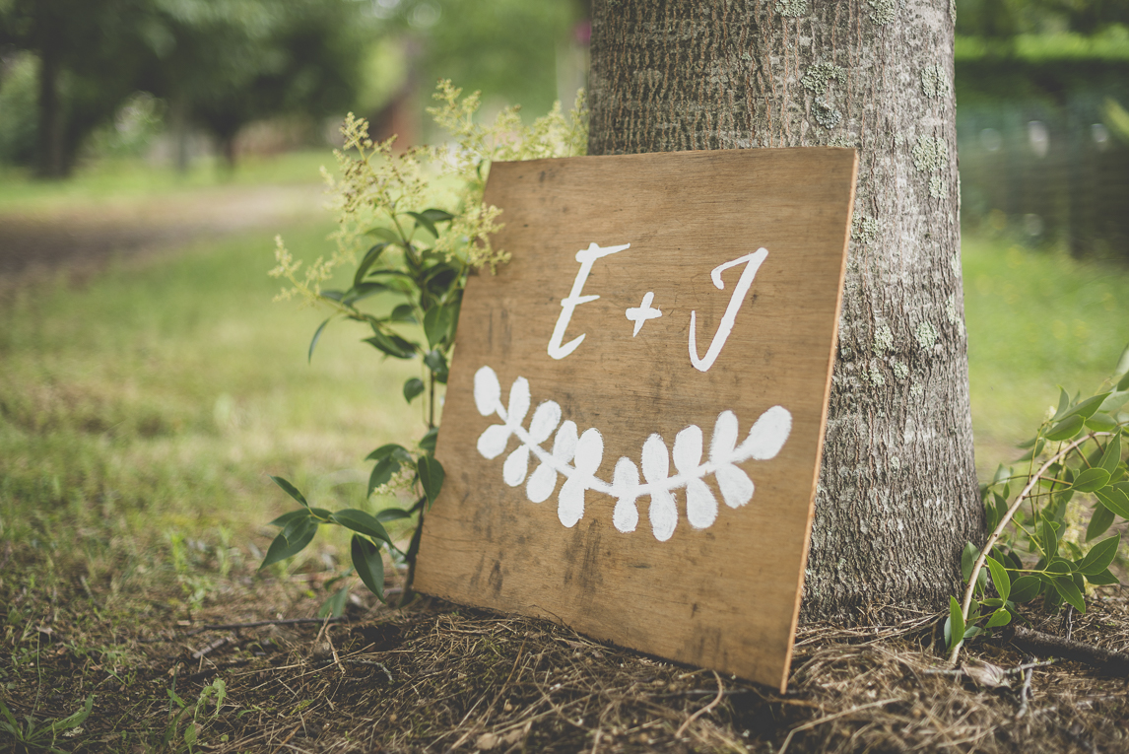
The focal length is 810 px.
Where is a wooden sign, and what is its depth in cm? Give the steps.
Pixel: (646, 401)
Edge pixels: (596, 636), (704, 153)
Apparent size = √((704 - 596)² + (636 - 153)²) = 495 px
Physical size ≈ 57.0 cm
Distance from the camera = focal length · physical size / apparent size = 810 · 57.0 / 495 = 93.3 cm
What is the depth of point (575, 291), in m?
1.007
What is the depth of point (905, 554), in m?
0.989
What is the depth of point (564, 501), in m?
0.959
